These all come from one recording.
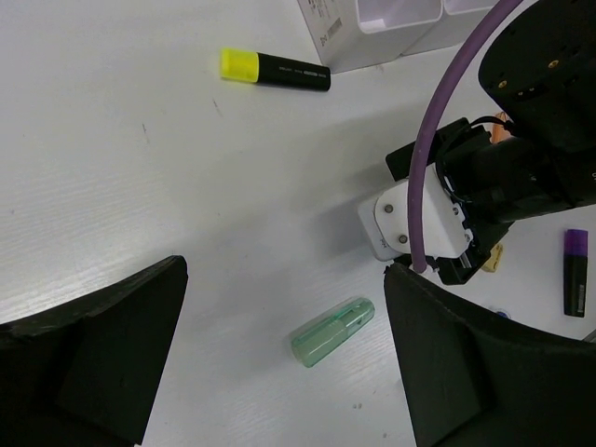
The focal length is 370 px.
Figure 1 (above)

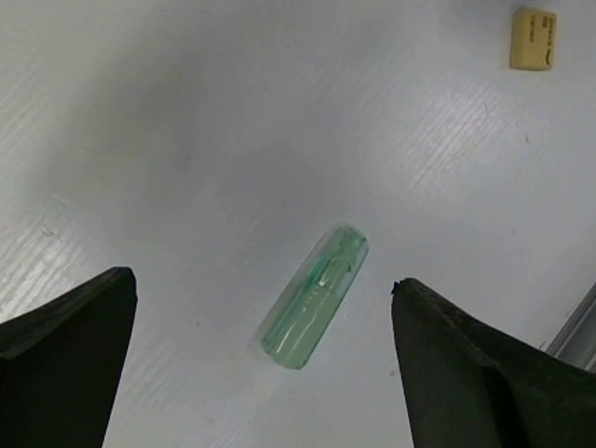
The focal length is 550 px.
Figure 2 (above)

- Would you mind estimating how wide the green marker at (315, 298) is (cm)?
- roughly 3.1 cm
